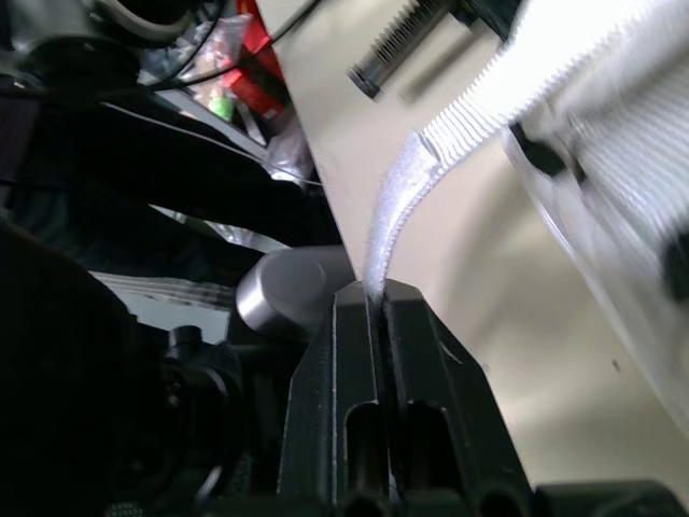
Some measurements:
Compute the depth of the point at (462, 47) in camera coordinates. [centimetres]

18.1 centimetres.

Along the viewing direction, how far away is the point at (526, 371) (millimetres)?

124 millimetres.

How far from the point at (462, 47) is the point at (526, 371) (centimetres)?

13.7 centimetres.

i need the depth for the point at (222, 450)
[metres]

0.247 metres.

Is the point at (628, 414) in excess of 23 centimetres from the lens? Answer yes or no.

No.

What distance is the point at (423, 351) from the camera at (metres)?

0.069 metres.

